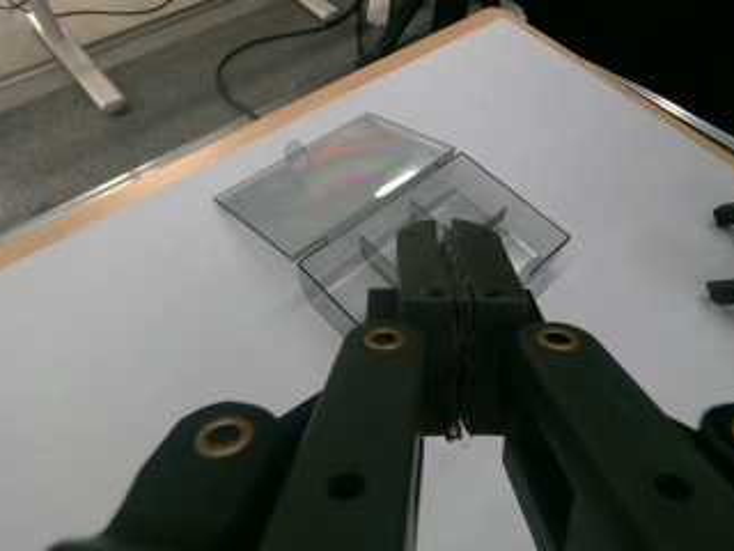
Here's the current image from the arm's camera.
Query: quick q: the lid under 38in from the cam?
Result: yep
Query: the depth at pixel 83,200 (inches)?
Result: 50.2
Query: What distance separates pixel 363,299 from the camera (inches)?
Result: 15.7
